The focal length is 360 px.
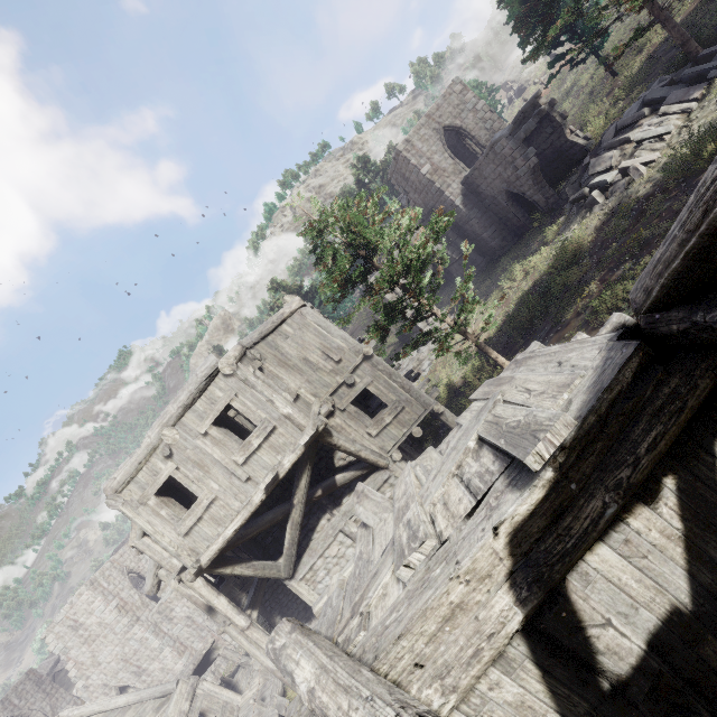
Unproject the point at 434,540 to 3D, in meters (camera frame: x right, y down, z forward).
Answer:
(0.69, 1.65, 3.25)

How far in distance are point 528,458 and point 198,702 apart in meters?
20.6

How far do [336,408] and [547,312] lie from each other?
9365 millimetres

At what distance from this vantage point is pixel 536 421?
3.03 metres

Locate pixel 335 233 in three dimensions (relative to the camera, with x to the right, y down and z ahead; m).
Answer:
(-0.86, -4.68, 13.43)

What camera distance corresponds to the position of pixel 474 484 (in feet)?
11.5

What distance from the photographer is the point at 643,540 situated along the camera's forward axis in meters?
3.12

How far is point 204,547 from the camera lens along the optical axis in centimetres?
911

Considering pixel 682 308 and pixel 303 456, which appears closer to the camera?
pixel 682 308

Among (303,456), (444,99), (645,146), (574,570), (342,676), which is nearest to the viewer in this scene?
(342,676)

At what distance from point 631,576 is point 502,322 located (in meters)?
16.0

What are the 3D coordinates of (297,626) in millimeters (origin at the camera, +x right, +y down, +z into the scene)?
(-598, 2630, 3514)

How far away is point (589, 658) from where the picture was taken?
3098mm

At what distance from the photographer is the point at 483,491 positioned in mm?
3225

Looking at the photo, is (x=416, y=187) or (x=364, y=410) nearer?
(x=364, y=410)

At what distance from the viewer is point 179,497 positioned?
1069 centimetres

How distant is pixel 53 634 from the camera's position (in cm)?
2277

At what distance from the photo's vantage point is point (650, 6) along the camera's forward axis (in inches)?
521

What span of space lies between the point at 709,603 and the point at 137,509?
10.6m

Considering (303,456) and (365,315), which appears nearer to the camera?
(303,456)

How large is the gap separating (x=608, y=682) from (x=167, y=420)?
909 centimetres

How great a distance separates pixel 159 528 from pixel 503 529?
9.22m

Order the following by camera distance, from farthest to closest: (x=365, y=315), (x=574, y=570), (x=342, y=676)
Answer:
(x=365, y=315) > (x=574, y=570) > (x=342, y=676)
